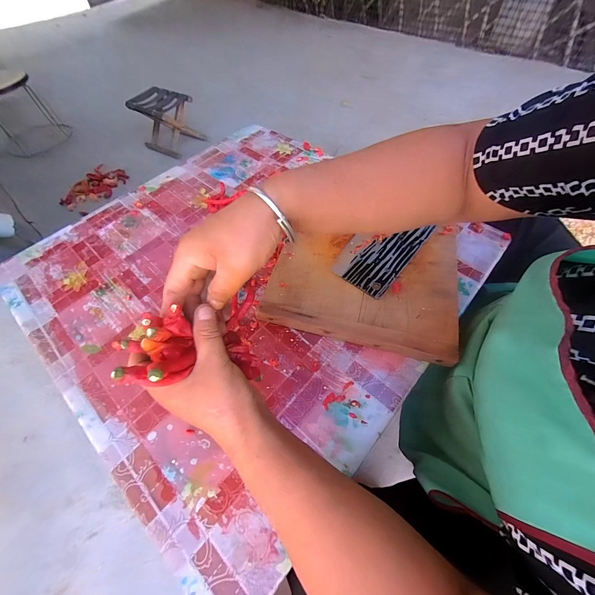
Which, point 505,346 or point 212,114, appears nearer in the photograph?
point 505,346

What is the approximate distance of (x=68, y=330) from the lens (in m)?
0.406

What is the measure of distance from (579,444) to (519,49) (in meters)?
2.660

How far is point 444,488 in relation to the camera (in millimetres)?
294

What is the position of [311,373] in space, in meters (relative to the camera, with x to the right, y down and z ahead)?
(0.018, 0.098, 0.356)

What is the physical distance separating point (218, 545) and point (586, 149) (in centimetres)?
43.5

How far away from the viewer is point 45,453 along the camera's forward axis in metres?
0.391

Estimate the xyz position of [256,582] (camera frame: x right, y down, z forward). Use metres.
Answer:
(-0.038, 0.264, 0.256)

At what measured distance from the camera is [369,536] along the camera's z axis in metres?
0.198

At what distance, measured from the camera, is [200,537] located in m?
0.275

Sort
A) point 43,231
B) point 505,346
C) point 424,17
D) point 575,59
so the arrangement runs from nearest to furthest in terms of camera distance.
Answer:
point 505,346, point 43,231, point 575,59, point 424,17

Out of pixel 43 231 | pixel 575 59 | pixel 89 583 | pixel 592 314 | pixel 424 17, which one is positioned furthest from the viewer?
pixel 424 17

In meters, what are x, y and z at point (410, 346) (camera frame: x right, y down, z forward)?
(0.139, 0.061, 0.342)

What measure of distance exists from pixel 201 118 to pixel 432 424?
2.138 m

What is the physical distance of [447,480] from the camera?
0.308m

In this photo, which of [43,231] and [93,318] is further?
[43,231]

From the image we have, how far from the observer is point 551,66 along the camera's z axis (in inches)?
65.55

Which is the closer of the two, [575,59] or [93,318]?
[93,318]

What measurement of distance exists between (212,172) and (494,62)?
2.283 meters

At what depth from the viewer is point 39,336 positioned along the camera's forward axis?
0.400 meters

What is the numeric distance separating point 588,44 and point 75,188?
286.7cm

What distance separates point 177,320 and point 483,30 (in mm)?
2793

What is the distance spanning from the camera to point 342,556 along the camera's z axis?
0.615ft
